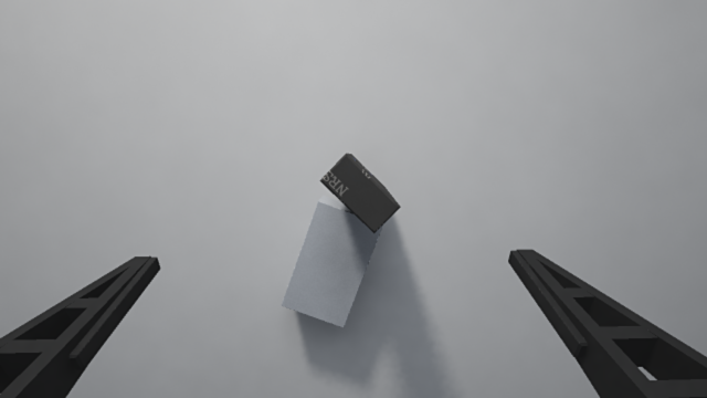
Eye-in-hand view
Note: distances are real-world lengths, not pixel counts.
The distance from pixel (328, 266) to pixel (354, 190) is 8.0 centimeters.
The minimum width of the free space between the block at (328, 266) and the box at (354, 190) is 0.5 centimeters.
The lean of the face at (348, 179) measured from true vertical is 90 deg.
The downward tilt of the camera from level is 83 deg.
